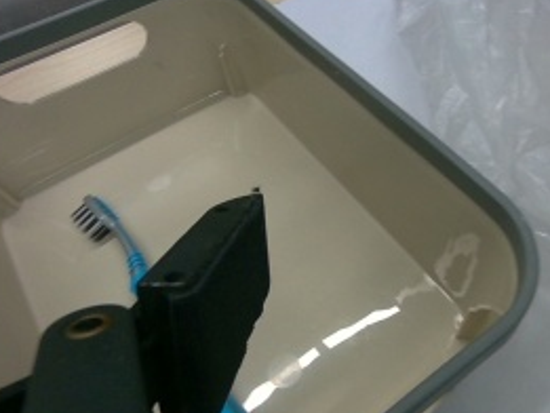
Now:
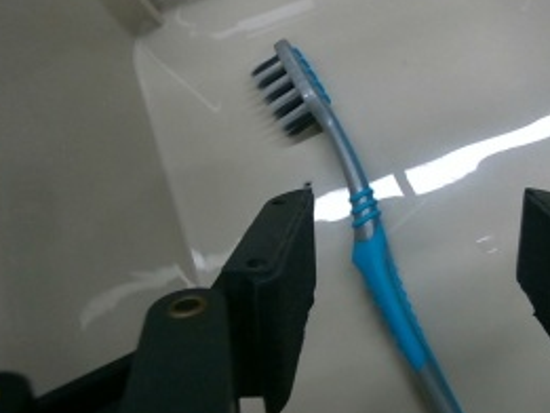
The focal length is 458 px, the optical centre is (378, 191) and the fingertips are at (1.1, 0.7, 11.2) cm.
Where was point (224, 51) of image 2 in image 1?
[56, 212]
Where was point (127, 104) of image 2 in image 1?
out of view
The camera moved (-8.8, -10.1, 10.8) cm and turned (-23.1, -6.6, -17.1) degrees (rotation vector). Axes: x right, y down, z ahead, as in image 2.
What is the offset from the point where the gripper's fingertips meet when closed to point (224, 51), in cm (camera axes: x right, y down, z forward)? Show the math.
Match in image 1: (56, 212)
Lens distortion: small
With the camera's turn undone = (56, 212) rotated by (23.1, 6.6, 17.1) degrees = (136, -67)
Parallax in y = -67 - 51 = -118 px
Pixels from centre = -67 - 191 = -258 px
Depth = (focal length * move down - pixels from centre * move ahead) / parallax = (458 * (-10.1) - (-258) * 10.8) / (-118) = (-4625.8 - (-2786.4)) / (-118) = -1839.4 / (-118) = 15.6 cm
Right of the camera = (x - centre x) * depth / focal length = (224 - 378) * 15.6 / 458 = -5.2 cm
Down from the camera = (y - centre y) * depth / focal length = (51 - 191) * 15.6 / 458 = -4.8 cm
From the fingertips = (right, down, depth) - fingertips = (-5.2, -4.8, 15.6) - (1.1, 0.7, 11.2) = (-6.3, -5.5, 4.4) cm
Between the fingers? no
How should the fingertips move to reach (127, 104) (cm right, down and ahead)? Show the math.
Match in image 1: out of view, so can't triangulate
Depth by eye ~ 13.9 cm
Right of the camera = (x - centre x) * depth / focal length = (127 - 378) * 13.9 / 458 = -7.6 cm
Down from the camera = (y - centre y) * depth / focal length = (104 - 191) * 13.9 / 458 = -2.6 cm
From the fingertips = (right, down, depth) - fingertips = (-7.6, -2.6, 13.9) - (1.1, 0.7, 11.2) = (-8.7, -3.3, 2.7) cm
Between the fingers? no
